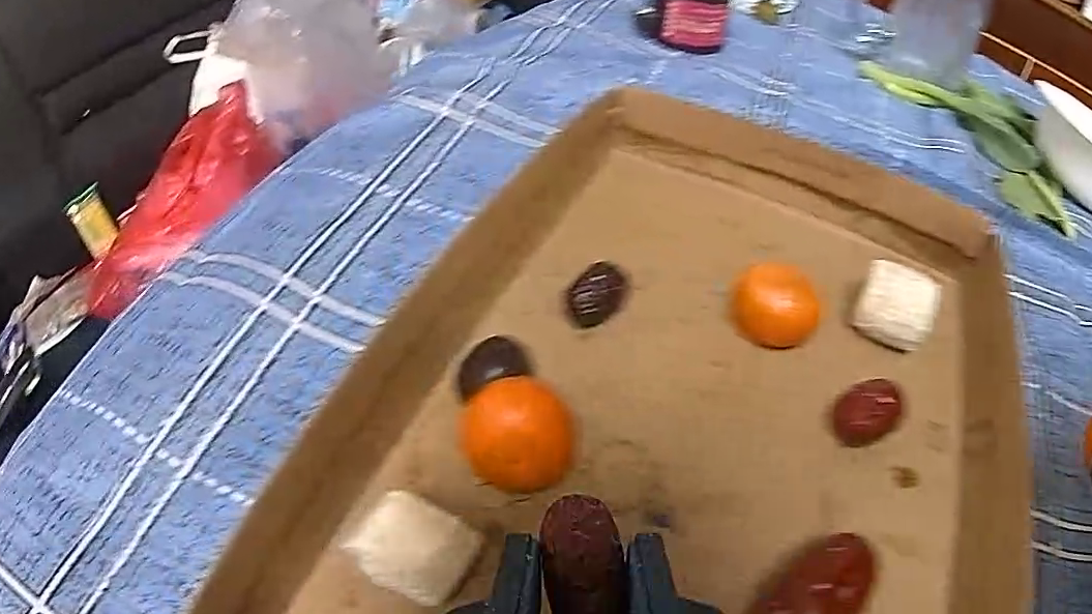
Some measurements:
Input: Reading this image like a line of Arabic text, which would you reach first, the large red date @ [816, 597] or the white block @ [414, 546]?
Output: the large red date
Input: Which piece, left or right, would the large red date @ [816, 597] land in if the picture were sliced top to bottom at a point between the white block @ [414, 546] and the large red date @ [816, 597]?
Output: right
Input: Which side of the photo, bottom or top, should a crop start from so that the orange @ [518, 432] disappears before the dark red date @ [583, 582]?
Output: top
